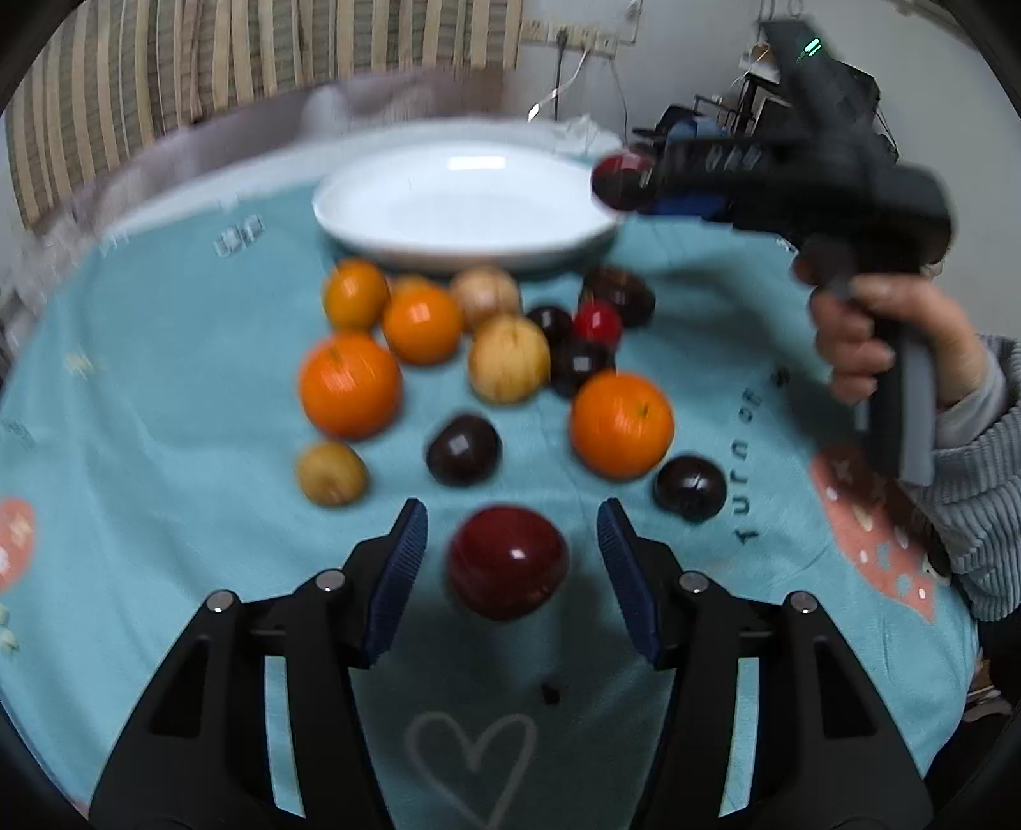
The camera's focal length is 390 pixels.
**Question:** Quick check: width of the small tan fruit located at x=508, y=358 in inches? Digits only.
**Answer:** 1.4

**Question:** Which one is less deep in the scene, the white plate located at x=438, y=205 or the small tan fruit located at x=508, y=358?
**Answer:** small tan fruit

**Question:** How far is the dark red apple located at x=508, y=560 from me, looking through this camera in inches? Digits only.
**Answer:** 4.2

